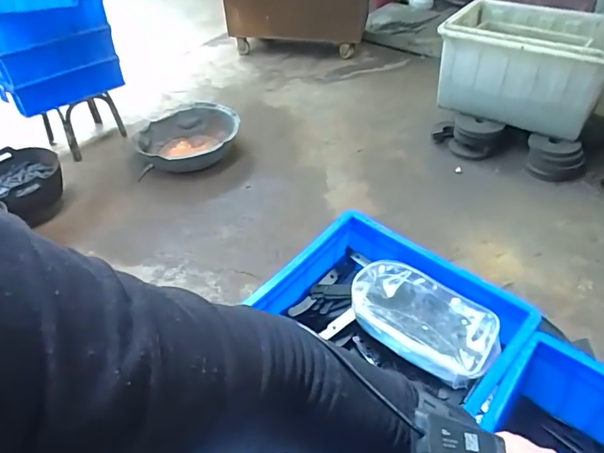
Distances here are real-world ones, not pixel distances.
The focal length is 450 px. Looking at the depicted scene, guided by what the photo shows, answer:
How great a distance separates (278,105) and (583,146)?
148.9 centimetres

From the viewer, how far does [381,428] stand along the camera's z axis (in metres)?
0.31

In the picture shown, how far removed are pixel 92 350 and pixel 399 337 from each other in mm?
482

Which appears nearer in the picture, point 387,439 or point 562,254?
point 387,439

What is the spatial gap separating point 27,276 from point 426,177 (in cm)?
197.5

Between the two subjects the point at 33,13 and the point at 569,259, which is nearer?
the point at 569,259

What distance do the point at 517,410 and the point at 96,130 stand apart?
92.89 inches

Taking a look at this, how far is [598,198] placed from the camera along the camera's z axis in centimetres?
183.0

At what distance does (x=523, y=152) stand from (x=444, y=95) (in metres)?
0.44

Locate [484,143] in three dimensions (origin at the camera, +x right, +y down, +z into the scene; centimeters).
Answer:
(81.2, -36.9, 200.8)

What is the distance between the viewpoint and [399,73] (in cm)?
273.1

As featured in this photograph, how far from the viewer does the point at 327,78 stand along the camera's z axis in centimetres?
284.3

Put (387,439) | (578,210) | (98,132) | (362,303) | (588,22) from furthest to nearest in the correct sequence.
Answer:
(98,132) → (588,22) → (578,210) → (362,303) → (387,439)

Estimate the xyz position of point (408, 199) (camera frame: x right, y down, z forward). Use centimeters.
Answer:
(45.1, -11.2, 190.9)

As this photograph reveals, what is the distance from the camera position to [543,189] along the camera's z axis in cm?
186.8

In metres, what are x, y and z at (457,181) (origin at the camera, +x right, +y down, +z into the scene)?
(0.681, -0.195, 1.973)

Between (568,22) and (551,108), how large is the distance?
499 mm

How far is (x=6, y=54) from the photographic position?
1.83m

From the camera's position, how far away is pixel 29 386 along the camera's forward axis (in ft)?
0.46

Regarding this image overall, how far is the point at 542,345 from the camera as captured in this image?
0.56 meters

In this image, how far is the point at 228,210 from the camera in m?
1.90

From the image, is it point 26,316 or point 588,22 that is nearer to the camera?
point 26,316

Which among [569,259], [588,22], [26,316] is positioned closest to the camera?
[26,316]
